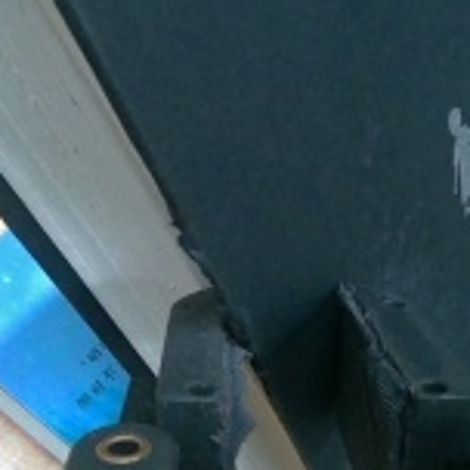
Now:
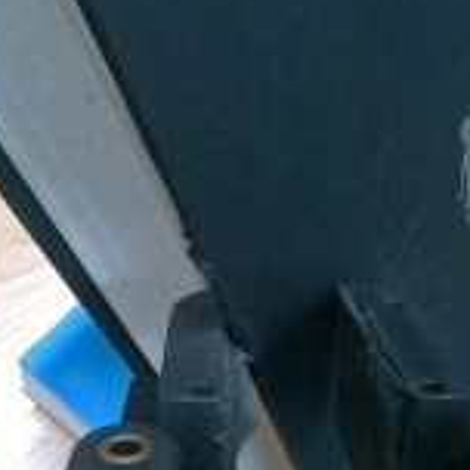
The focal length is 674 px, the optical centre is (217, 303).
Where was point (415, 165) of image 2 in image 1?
moved
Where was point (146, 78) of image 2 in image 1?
on the gripper
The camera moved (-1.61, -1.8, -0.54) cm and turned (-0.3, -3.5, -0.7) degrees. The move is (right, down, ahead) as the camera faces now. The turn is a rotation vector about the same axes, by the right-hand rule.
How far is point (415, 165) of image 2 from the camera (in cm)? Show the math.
In image 1: it moved, so can't triangulate
Depth ≈ 11.1 cm
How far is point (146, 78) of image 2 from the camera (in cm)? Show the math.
In image 1: it moves with the camera, so can't triangulate
Depth ≈ 7.0 cm
